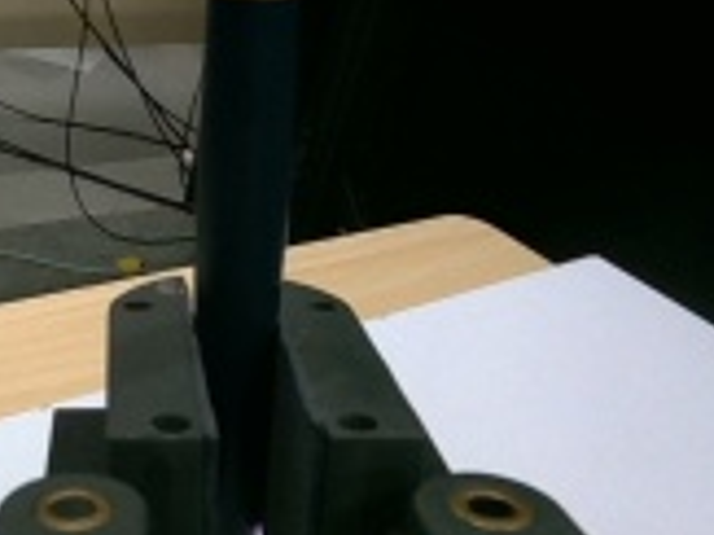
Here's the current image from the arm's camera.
- which of pixel (650,208) and pixel (641,502) does the camera see from farther away
Format: JSON
- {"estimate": "pixel (650,208)"}
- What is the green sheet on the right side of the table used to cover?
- The sheet is white, not green; it covers part of the tabletop.
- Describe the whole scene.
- A dark gripper with two jaws is closed around or near an upright dark rod. Behind it is a light wooden table partly covered by a white sheet. Thin black cables hang in the upper left, and the upper right is very dark.
- In the actual world, the point at (247,181) is how far from pixel (689,339)? (Unit: centimeters) Format: JSON
- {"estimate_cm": 53}
- Quick one: how much further out is pixel (137,120) than the point at (247,181)? (Unit: centimeters) Format: JSON
- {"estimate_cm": 228}
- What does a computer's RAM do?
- Temporarily holds data in use
- Tell me how far into the scene pixel (335,532) sits, measured from the camera. (Unit: centimeters) Format: JSON
- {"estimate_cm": 8}
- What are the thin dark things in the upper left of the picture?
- Black cables or wires
